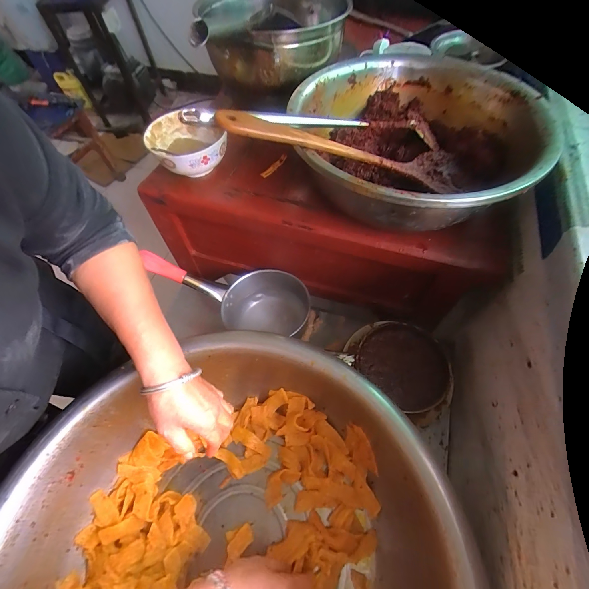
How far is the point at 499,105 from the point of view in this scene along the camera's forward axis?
0.460m

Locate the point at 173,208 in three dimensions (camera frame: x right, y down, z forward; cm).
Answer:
(-21.6, -15.5, 53.6)

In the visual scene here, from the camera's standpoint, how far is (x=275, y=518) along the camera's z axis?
46.3 cm

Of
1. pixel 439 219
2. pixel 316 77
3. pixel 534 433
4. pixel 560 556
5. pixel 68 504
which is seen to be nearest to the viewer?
pixel 560 556

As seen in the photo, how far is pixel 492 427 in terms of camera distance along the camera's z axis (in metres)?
0.390

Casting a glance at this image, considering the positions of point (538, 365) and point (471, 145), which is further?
point (471, 145)

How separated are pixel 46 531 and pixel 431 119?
878 millimetres

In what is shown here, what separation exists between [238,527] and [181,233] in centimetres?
51.8

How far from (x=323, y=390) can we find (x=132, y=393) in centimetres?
28.7

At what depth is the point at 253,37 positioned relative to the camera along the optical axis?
0.410 meters

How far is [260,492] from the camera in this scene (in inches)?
18.93

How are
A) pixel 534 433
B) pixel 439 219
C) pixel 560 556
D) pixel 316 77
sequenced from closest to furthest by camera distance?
pixel 560 556
pixel 534 433
pixel 439 219
pixel 316 77

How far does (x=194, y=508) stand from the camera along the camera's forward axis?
46.5 centimetres

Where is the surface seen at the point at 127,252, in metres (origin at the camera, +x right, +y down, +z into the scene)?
(-0.199, -0.050, 0.356)

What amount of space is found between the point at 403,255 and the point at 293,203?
0.194 meters

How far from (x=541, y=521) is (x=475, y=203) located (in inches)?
12.14

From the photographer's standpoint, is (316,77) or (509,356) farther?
(316,77)

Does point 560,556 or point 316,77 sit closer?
point 560,556

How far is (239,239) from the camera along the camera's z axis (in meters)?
0.557

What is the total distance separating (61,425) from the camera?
392 mm

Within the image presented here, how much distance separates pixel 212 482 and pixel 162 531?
0.290 ft

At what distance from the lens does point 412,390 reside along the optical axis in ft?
1.659

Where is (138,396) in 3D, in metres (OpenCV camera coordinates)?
(-0.240, 0.157, 0.461)
